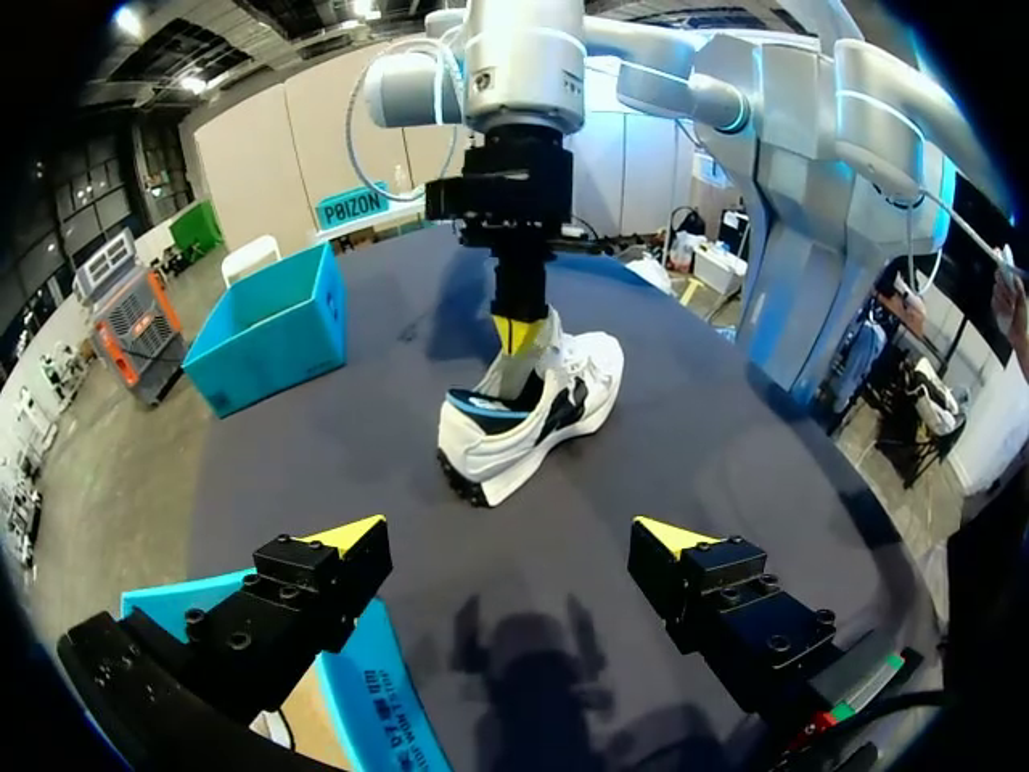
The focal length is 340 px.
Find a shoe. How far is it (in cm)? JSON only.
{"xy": [499, 435], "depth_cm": 31.2}
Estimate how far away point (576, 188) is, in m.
2.174
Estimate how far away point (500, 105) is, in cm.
16.8
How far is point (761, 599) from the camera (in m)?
0.049
